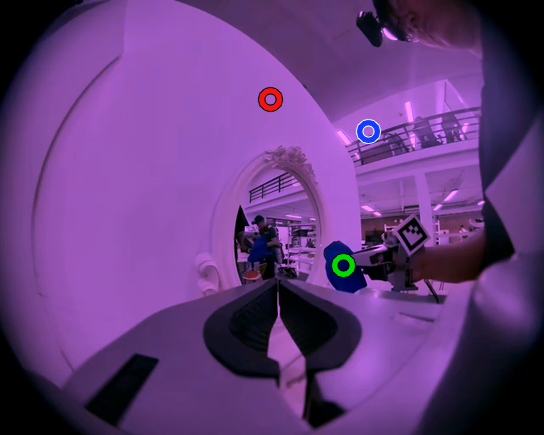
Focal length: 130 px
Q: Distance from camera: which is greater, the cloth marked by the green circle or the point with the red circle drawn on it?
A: The point with the red circle drawn on it.
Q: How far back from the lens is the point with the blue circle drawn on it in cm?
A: 338 cm.
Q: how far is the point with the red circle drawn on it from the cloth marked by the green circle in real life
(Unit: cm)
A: 74 cm.
